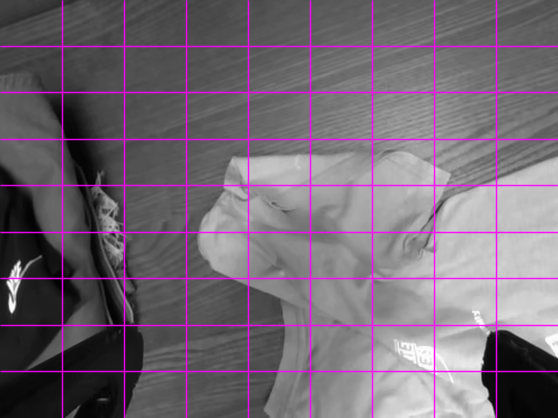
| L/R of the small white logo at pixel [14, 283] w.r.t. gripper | left |
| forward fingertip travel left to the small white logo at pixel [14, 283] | 6.2 in |
